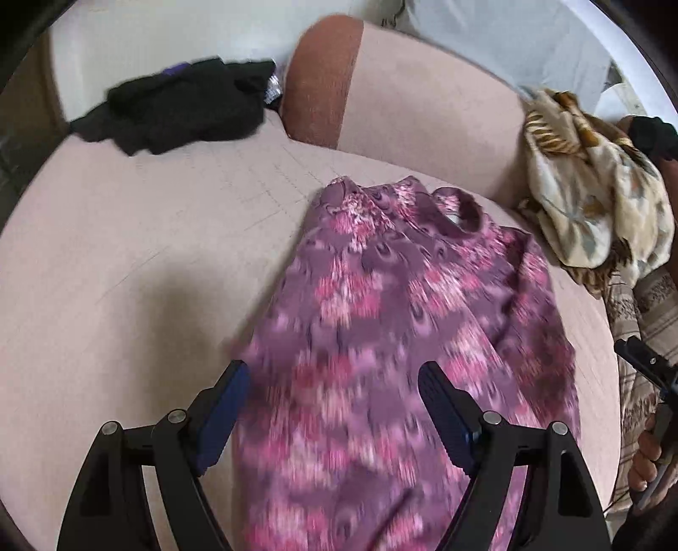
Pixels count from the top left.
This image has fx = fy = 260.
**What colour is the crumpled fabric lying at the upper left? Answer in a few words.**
Black or very dark

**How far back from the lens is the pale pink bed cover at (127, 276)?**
8.2 inches

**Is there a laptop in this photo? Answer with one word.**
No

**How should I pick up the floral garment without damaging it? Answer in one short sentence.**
Grip a fold of the fabric gently and lift it slowly so it doesn't snag or tear.

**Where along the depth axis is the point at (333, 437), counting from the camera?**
6.6 inches

